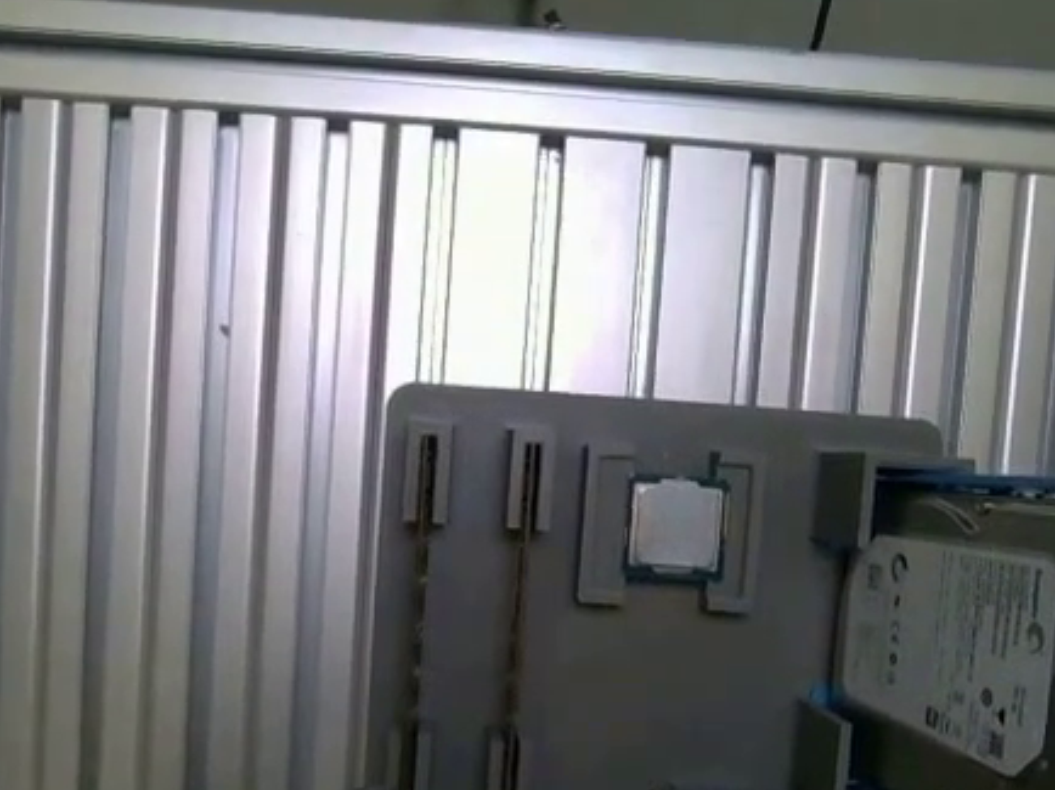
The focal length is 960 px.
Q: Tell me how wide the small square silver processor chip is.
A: 3.3 centimeters
